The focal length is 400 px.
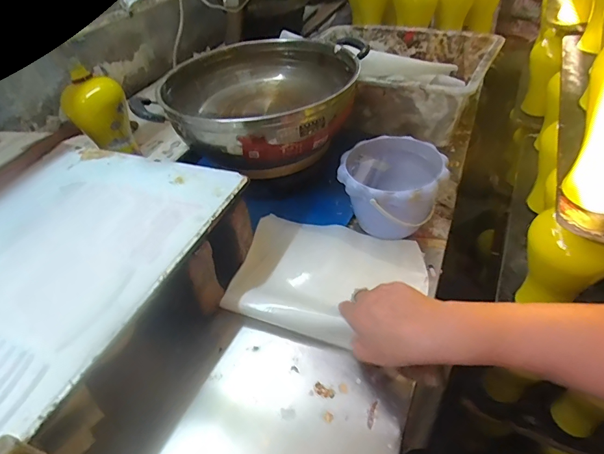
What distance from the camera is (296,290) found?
559 millimetres

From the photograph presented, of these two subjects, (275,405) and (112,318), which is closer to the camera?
(112,318)

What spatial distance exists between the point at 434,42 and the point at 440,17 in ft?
1.230

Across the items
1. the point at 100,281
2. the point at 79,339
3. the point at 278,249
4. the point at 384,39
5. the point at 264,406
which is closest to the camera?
the point at 79,339

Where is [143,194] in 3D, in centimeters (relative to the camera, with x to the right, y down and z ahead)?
(-22.3, -4.5, 56.6)

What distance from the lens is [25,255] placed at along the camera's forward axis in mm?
503

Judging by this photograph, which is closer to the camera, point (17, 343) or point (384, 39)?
point (17, 343)

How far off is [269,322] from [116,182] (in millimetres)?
306

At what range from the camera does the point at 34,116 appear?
922 mm

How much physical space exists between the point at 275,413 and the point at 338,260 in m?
0.445

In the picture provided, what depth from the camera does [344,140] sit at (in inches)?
38.23

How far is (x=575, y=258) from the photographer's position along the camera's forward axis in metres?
0.482

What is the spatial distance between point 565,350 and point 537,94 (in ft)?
2.940

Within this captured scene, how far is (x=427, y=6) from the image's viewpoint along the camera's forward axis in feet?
3.729

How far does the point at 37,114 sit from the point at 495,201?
3.930ft

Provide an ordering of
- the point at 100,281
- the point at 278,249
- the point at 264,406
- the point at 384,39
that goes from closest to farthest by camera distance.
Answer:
the point at 100,281 < the point at 278,249 < the point at 264,406 < the point at 384,39

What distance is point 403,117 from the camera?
2.639 feet

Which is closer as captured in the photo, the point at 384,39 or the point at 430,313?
the point at 430,313

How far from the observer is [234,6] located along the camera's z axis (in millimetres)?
893

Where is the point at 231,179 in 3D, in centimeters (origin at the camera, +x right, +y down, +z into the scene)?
(-9.9, -6.6, 56.4)

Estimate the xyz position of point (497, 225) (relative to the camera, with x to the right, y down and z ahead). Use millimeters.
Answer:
(538, -4, 1111)

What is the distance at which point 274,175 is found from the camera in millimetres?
675

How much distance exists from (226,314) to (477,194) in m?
0.892
